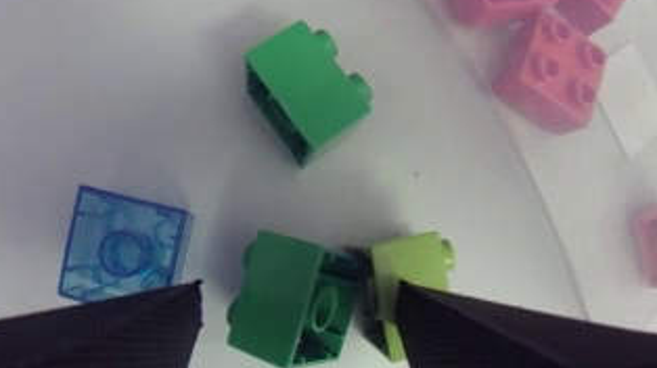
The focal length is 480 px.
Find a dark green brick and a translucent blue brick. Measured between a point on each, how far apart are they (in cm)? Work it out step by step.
Dark green brick: at (308, 90), depth: about 12.1 cm
Translucent blue brick: at (124, 245), depth: about 12.1 cm
Difference in the image plane: about 6.4 cm
Depth difference = 12.1 - 12.1 = 0.0 cm
Distance = sqrt(difference in the image plane^2 + depth difference^2) = sqrt(6.4^2 + 0.0^2) = 6.4 cm
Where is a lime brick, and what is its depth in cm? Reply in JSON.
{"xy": [413, 266], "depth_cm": 11.7}
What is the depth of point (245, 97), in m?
0.151
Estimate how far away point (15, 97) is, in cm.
14.3
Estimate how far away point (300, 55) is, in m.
0.122
